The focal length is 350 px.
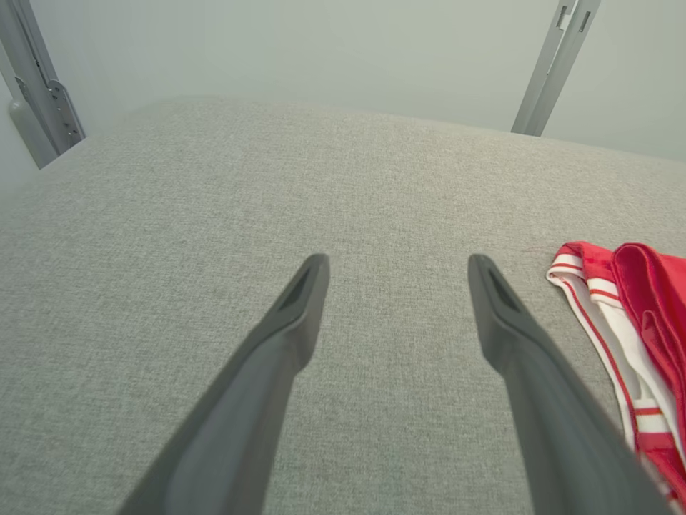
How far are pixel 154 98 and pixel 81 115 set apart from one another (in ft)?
0.616

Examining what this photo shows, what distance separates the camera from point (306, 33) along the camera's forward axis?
0.645m

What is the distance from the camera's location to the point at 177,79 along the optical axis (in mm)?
731

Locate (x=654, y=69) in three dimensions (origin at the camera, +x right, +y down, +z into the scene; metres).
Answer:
(0.622, -0.377, 0.593)

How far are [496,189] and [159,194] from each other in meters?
0.284

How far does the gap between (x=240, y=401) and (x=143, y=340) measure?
156 mm

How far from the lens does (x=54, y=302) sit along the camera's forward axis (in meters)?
0.212

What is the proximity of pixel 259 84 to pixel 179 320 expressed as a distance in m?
0.650

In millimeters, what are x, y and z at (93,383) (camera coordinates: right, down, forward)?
(-120, 61, 182)

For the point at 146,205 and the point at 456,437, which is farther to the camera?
the point at 146,205

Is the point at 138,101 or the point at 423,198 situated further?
the point at 138,101

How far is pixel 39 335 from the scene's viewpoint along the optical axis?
0.197m

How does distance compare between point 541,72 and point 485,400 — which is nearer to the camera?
point 485,400

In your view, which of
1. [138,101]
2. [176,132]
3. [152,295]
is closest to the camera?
[152,295]

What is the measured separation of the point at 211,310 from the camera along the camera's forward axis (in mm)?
208

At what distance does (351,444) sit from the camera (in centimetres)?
16.7

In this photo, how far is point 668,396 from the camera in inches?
6.43

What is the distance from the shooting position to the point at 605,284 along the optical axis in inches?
7.98

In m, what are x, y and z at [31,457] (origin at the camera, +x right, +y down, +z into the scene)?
(-0.135, 0.086, 0.160)

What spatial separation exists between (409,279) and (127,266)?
17.6 centimetres

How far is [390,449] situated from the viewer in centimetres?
16.6

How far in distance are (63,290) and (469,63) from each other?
0.710 m

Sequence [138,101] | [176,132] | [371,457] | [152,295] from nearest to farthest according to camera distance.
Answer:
1. [371,457]
2. [152,295]
3. [176,132]
4. [138,101]
